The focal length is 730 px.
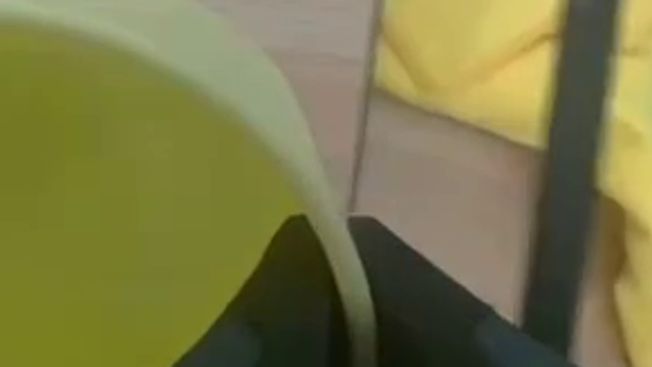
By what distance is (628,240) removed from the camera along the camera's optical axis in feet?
0.991

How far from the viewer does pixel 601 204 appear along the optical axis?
32.9 centimetres

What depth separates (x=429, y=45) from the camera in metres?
0.288

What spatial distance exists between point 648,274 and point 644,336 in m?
0.035

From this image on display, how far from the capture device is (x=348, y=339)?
0.264ft

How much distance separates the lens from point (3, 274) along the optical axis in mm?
135

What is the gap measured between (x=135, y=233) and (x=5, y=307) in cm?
2.8

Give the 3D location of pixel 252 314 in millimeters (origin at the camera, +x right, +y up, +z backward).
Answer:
(-7, -13, -72)

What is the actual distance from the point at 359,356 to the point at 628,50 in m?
0.256

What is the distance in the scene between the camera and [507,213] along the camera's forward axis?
0.324 metres

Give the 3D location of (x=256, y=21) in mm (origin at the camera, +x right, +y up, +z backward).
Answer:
(-25, 58, -255)

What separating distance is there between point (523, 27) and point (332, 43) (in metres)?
0.081

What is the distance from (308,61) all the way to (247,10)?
28 millimetres

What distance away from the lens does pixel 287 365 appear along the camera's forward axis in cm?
6.3

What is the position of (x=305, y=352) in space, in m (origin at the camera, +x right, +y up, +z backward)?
(-0.002, -0.015, -0.066)

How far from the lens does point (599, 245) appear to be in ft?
1.085

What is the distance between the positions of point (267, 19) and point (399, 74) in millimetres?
64

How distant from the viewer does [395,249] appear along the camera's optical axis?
91mm
